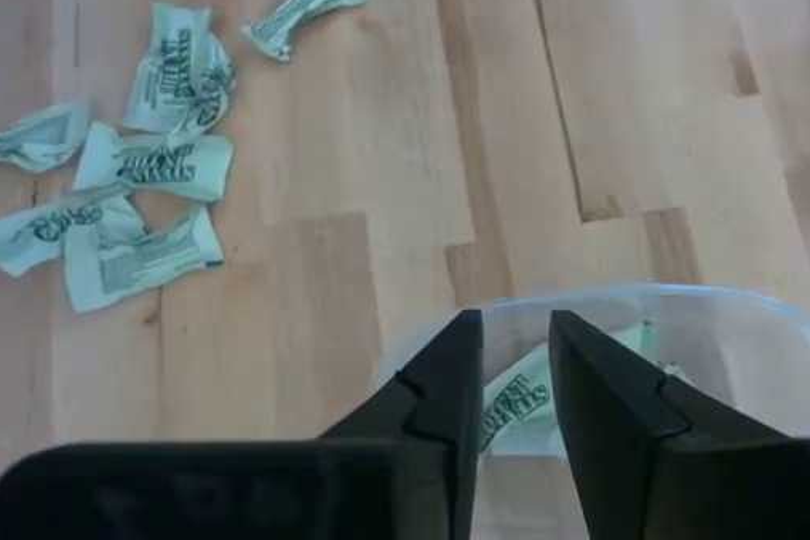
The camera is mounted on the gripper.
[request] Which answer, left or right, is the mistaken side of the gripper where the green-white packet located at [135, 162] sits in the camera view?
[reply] Right
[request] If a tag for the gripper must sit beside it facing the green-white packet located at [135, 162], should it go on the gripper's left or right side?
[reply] Left
